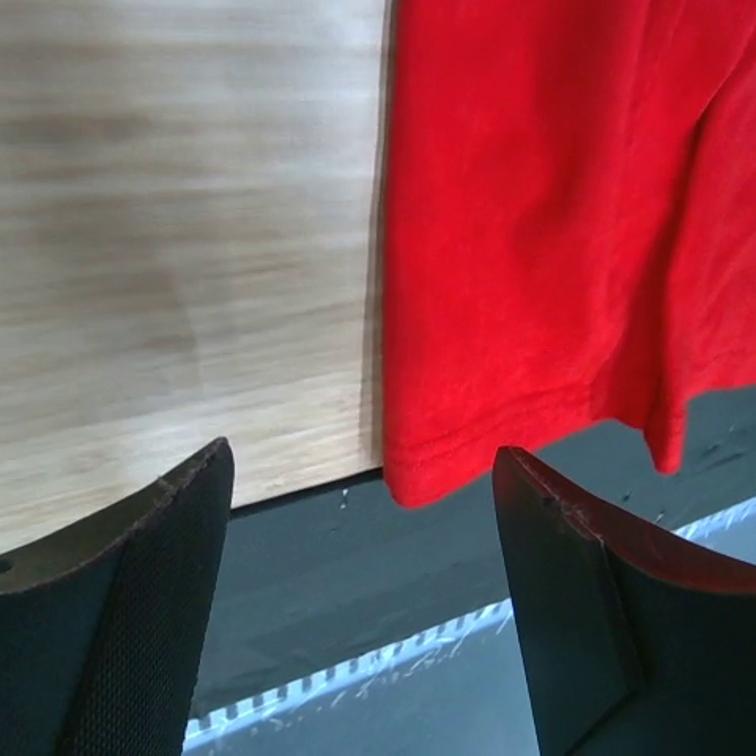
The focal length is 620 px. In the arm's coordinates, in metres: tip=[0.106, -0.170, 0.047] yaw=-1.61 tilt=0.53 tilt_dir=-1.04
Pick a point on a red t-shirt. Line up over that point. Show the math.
Red t-shirt: at (637, 188)
Spot straight below the gripper: (315, 385)
Error right in the image ≈ 0.103 m
Error up in the image ≈ 0.043 m
Image right, in the arm's axes = (cos(yaw), sin(yaw)) = (cos(-1.61), sin(-1.61)) = (-0.039, -0.999)
Image up, in the arm's axes = (-sin(yaw), cos(yaw)) = (0.999, -0.039)
Move = error right * image right + error up * image up = 0.103 * (-0.039, -0.999) + 0.043 * (0.999, -0.039) = (0.039, -0.105) m
Target = tip + move = (0.106, -0.170) + (0.039, -0.105) = (0.145, -0.275) m
Distance to move = sqrt(0.039^2 + (-0.105)^2) = 0.112 m
Lined up before the move (within 0.02 m)? 0.112 >= 0.02, so no
